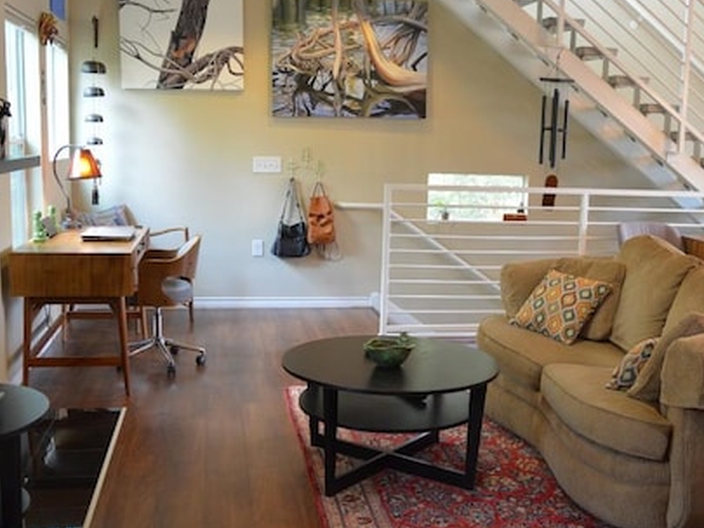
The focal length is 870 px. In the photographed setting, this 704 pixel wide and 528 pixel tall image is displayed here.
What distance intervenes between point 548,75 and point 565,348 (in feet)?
12.0

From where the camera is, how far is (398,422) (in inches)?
133

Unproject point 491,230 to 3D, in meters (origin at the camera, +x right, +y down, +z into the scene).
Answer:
(1.18, -0.29, 7.36)

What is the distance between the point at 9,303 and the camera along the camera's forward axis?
4.68 metres

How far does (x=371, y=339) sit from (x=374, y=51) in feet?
12.2

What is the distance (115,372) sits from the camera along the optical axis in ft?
16.8

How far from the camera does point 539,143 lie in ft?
23.8

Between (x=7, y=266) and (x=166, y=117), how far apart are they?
260 centimetres

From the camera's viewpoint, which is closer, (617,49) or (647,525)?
(647,525)

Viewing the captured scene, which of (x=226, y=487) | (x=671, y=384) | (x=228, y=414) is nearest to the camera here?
(x=671, y=384)

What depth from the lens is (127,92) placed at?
22.3 ft

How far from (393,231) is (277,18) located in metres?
1.93

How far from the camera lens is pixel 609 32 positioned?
7256 mm

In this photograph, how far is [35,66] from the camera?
546 cm

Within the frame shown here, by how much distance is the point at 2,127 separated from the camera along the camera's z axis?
3918mm

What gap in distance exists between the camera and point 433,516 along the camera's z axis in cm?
320

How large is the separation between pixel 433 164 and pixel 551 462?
13.3ft

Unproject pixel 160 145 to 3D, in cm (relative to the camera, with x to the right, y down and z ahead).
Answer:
(-149, -93, 689)

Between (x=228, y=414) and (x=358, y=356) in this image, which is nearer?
(x=358, y=356)

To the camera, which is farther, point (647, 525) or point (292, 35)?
point (292, 35)

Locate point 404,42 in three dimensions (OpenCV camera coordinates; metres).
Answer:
(0.41, -1.75, 6.93)

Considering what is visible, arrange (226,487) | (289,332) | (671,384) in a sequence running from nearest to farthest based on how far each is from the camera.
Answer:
(671,384) → (226,487) → (289,332)

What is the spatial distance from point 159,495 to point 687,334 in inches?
81.4
